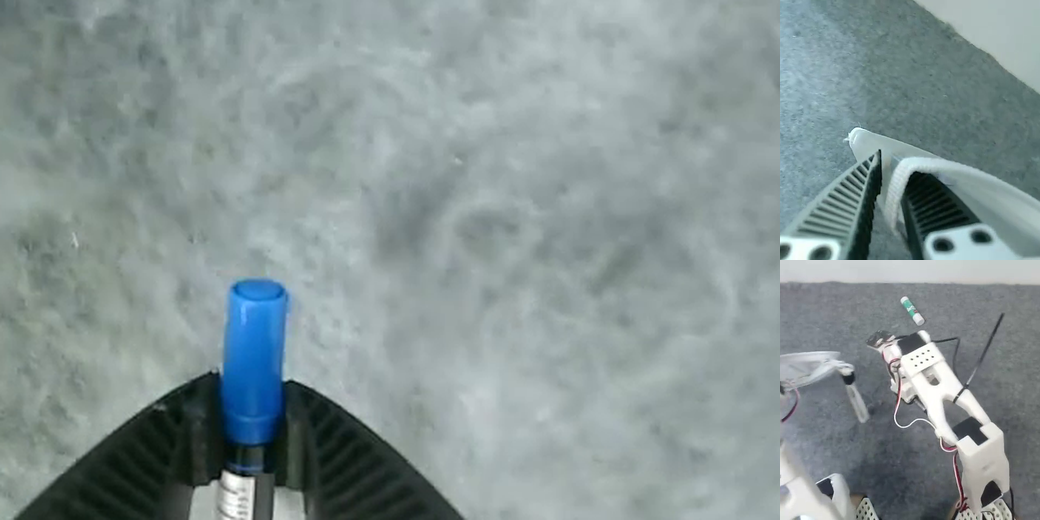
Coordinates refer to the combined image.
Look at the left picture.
Depth of the blue cap near <252, 352> from the viewer?
Answer:
The blue cap near <252, 352> sits about 12.4 centimeters away.
gripper aperture needed for the blue cap near <252, 352>?
Answer:
Around 1.1 centimeters across.
How long is the blue cap near <252, 352> please?
Answer:
I'd say 3.0 centimeters.
